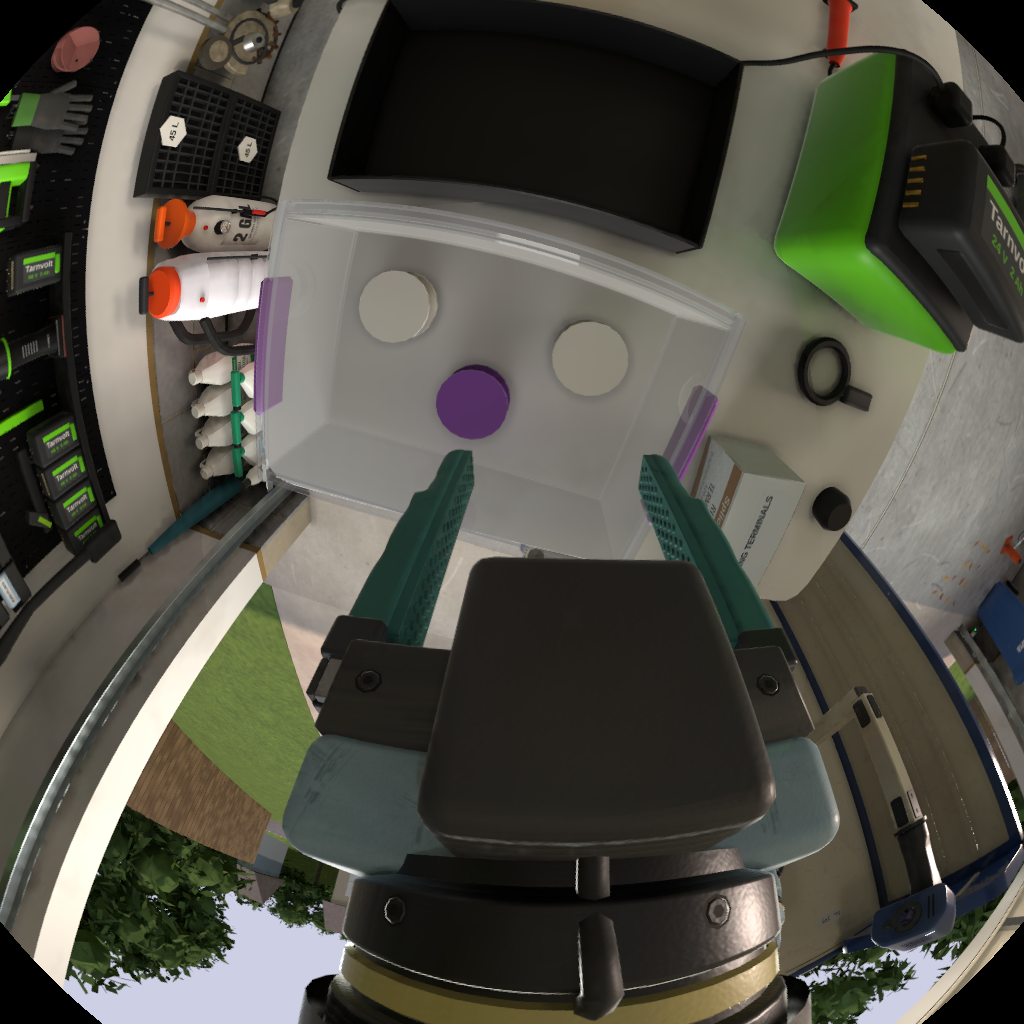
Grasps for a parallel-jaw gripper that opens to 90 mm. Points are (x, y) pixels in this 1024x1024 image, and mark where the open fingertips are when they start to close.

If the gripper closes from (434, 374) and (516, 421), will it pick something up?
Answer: Yes

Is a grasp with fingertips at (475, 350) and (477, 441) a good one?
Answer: Yes

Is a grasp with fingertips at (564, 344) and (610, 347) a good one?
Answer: No

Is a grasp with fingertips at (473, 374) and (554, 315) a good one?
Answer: No

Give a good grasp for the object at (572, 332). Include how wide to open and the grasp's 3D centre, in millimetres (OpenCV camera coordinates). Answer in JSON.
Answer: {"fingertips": [[544, 379], [630, 330]], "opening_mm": 73, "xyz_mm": [54, -113, 264]}

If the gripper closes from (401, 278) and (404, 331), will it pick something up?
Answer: No

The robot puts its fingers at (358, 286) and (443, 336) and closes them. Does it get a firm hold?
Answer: Yes

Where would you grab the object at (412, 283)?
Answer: [[396, 258], [409, 352]]

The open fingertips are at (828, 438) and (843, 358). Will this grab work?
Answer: No

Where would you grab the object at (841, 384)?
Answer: [[817, 414], [835, 327]]

